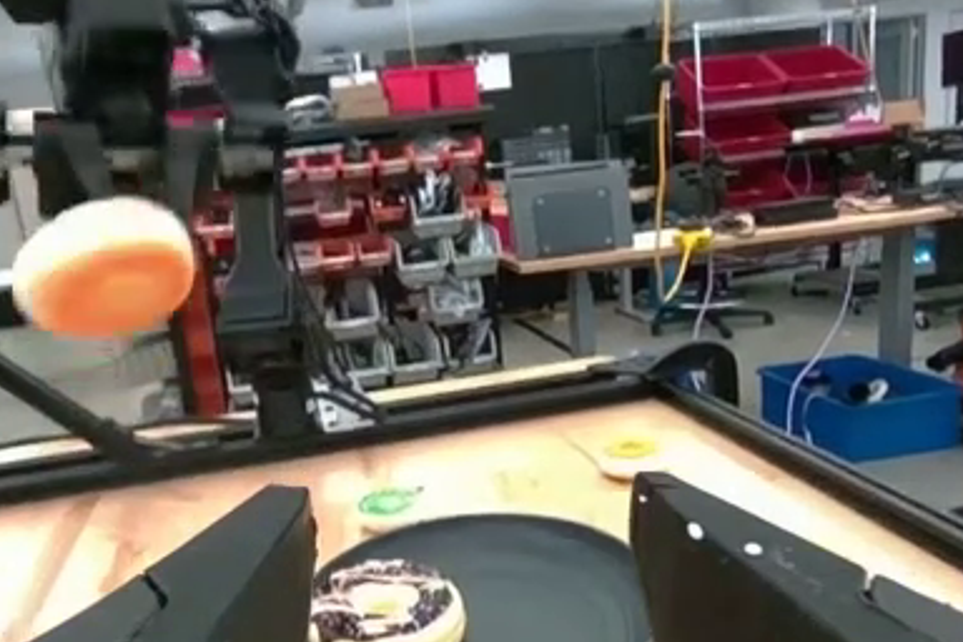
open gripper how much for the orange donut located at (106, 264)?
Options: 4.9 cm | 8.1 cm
8.1 cm
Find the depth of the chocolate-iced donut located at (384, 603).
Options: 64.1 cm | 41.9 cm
41.9 cm
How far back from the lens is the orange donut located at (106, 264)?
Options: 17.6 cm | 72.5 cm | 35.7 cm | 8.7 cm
35.7 cm
